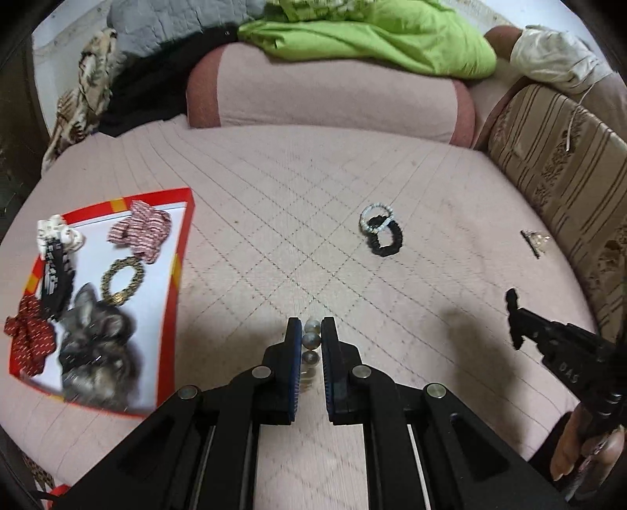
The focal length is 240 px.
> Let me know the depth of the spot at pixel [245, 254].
Roughly 0.252 m
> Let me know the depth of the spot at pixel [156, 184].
Roughly 0.318 m
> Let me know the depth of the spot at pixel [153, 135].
Roughly 0.421 m
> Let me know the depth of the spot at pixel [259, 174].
Roughly 0.343 m
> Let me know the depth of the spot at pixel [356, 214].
Roughly 0.309 m
